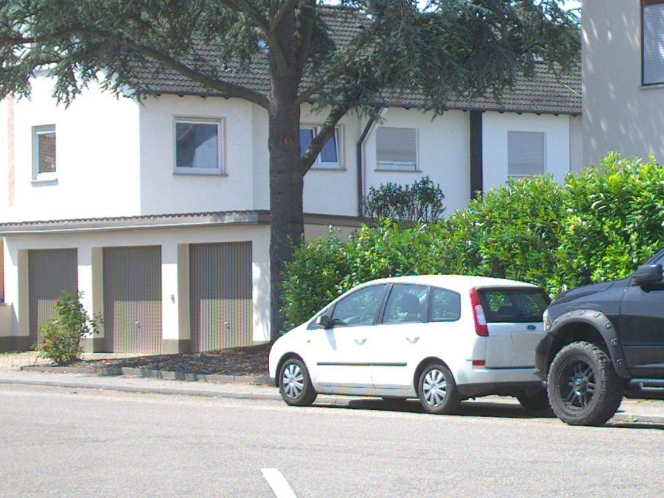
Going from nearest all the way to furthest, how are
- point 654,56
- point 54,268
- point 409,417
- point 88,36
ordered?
1. point 409,417
2. point 654,56
3. point 88,36
4. point 54,268

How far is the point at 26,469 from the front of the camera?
18.7 m

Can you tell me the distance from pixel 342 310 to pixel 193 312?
1696 cm

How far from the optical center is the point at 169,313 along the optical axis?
4631 centimetres

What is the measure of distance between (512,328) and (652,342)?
133 inches

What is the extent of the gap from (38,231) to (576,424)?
27839 millimetres

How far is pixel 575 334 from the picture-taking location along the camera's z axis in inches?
941

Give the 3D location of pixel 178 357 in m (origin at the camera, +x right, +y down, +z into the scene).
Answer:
(-2.51, 1.76, 38.23)

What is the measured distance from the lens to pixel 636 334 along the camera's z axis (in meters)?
23.2

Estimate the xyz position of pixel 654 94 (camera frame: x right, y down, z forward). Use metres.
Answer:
(5.07, -2.42, 36.62)

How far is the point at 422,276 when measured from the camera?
1078 inches

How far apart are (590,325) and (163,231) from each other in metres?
22.8

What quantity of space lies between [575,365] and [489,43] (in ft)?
58.8

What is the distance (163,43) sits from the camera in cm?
3915

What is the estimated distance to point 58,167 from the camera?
198 ft

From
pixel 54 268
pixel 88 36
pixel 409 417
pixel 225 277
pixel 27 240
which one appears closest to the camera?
pixel 409 417

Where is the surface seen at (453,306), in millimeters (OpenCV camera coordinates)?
(1391, 658, 26838)

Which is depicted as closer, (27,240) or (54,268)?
(54,268)

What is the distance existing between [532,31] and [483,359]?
56.0 ft

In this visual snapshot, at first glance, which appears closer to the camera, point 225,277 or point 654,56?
point 654,56

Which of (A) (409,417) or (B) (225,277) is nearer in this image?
(A) (409,417)

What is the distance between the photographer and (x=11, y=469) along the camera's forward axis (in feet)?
61.5

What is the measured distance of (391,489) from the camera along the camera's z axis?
52.0 feet
